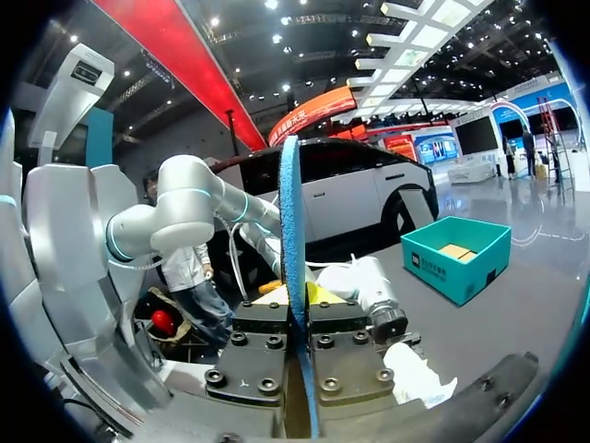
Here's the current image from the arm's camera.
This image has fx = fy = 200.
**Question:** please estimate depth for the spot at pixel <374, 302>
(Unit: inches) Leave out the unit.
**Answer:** 15.5

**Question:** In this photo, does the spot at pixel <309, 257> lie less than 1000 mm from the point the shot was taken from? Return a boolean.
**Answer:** false

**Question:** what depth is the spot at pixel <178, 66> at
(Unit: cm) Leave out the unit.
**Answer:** 343.0

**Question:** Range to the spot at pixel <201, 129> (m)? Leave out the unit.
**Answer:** 6.145

